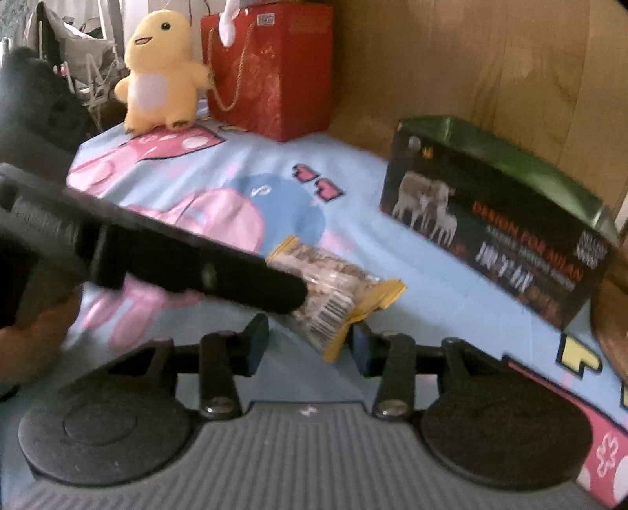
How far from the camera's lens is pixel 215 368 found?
0.073m

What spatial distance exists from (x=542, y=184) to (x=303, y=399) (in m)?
0.287

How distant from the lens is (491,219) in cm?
17.5

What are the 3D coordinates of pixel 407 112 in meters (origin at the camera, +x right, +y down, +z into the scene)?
(0.129, -0.177, 0.325)

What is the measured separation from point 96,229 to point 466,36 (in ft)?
1.150

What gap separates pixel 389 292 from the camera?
13.7 cm

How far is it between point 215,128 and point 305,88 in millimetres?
159

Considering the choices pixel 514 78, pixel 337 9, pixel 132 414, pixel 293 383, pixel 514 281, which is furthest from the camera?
pixel 337 9

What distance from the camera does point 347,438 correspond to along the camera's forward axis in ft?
0.156

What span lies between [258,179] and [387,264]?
0.159 metres

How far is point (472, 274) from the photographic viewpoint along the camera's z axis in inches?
7.77

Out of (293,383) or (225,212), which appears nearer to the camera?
(293,383)

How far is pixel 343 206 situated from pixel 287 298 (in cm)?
16.9

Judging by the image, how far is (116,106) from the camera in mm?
575

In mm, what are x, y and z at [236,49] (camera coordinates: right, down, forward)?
(-94, -278, 325)

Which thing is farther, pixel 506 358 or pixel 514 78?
pixel 514 78

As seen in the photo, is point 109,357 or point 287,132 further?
point 287,132

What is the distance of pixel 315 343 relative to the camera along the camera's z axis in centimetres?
13.6

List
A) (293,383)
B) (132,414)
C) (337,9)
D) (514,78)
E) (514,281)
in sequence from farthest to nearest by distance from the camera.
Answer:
1. (337,9)
2. (514,78)
3. (514,281)
4. (293,383)
5. (132,414)

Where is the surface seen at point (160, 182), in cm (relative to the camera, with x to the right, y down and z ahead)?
(-15.9, -7.5, 28.6)

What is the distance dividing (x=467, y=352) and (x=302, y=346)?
0.095 m

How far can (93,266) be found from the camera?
0.220ft

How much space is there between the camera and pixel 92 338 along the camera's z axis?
0.147 m
